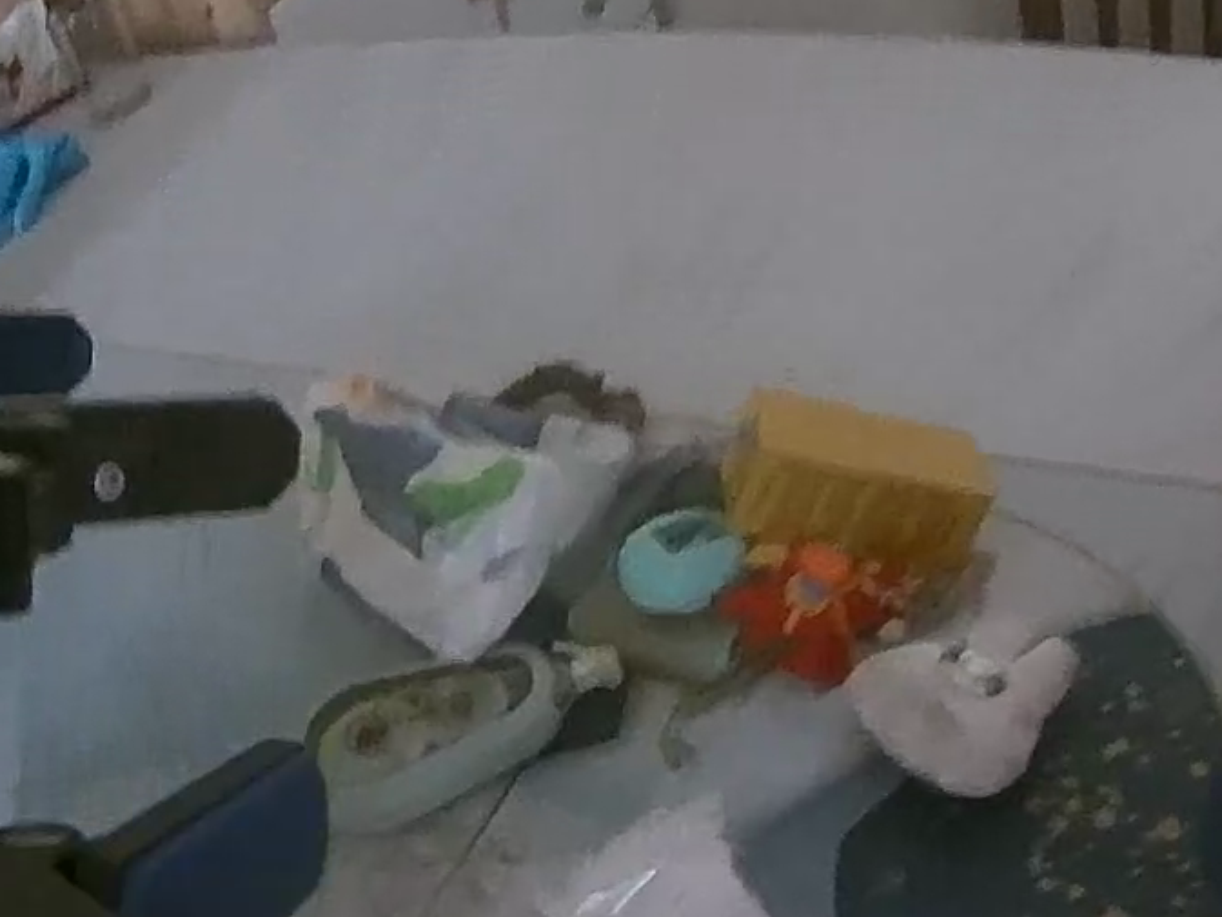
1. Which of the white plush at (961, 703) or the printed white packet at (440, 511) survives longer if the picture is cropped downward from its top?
the white plush
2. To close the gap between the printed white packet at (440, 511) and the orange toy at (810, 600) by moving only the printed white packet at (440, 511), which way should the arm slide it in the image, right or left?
right
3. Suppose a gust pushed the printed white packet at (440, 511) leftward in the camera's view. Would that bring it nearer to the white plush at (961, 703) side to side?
no
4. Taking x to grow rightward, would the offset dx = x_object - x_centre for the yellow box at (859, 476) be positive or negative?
positive
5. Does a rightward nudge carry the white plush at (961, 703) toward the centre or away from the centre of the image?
away from the centre
